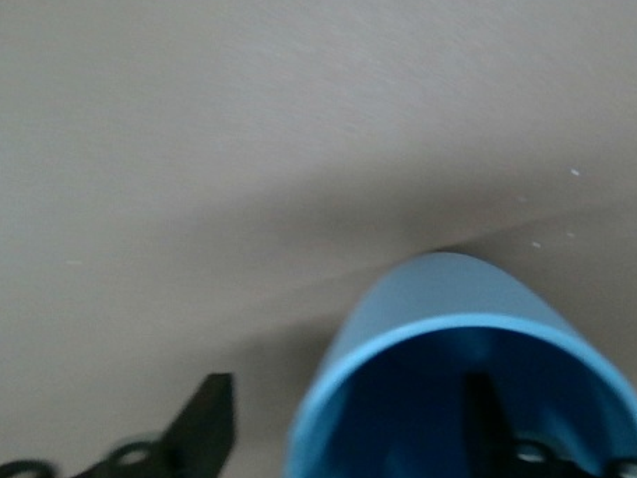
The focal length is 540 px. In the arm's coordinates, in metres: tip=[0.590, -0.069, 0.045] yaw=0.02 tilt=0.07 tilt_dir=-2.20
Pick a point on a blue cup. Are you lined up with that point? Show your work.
Blue cup: pixel (375, 452)
Going straight down, the gripper lands at: (347, 396)
Error right in the image ≈ 0.008 m
Error up in the image ≈ -0.024 m
Image right, in the arm's axes = (cos(yaw), sin(yaw)) = (cos(0.02), sin(0.02)) = (1.000, 0.020)
Image up, in the arm's axes = (-sin(yaw), cos(yaw)) = (-0.020, 1.000)
Move = error right · image right + error up · image up = 0.008 · (1.000, 0.020) + (-0.024) · (-0.020, 1.000) = (0.008, -0.024) m
Goal = tip + move = (0.590, -0.069) + (0.008, -0.024) = (0.598, -0.093) m
Distance to move = √(0.008² + (-0.024)²) = 0.025 m
Lined up (within 0.02 m)? 0.025 ≥ 0.02, so no
